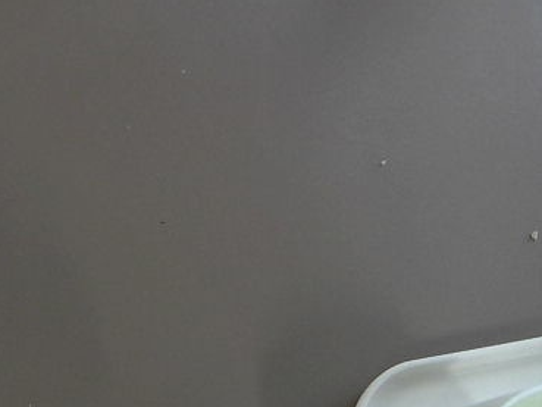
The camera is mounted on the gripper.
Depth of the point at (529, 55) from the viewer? That's 37.1 centimetres.
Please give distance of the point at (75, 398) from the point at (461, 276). About 18.4 centimetres, straight-line.
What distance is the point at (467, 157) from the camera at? About 34.6 centimetres from the camera.
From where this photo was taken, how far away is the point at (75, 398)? I'd say 27.8 centimetres.
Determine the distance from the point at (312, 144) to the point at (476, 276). roughly 10.1 centimetres
